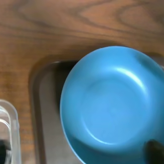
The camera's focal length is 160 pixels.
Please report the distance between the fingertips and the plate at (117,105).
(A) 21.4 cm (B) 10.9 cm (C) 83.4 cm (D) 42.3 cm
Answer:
A
